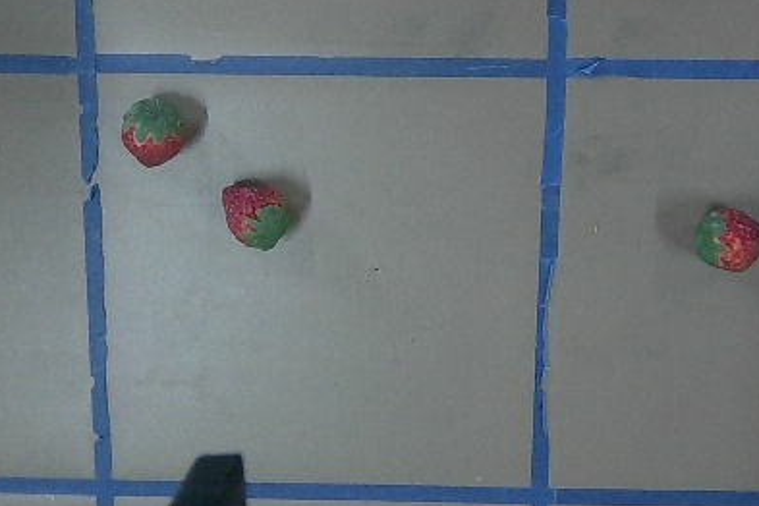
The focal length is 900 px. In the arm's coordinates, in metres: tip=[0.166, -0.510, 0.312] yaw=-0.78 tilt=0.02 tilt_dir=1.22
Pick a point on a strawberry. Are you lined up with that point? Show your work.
Strawberry: pixel (153, 130)
Spot straight below the gripper: (478, 205)
Error right in the picture ≈ -0.160 m
Error up in the picture ≈ 0.045 m
Picture right, in the arm's axes = (cos(yaw), sin(yaw)) = (cos(-0.78), sin(-0.78)) = (0.711, -0.703)
Picture up, in the arm's axes = (-sin(yaw), cos(yaw)) = (0.703, 0.711)
Move = error right * picture right + error up * picture up = -0.160 * (0.711, -0.703) + 0.045 * (0.703, 0.711) = (-0.082, 0.144) m
Target = tip + move = (0.166, -0.510) + (-0.082, 0.144) = (0.084, -0.366) m
Distance to move = sqrt((-0.082)^2 + 0.144^2) = 0.166 m
Lined up (within 0.02 m)? 0.166 >= 0.02, so no
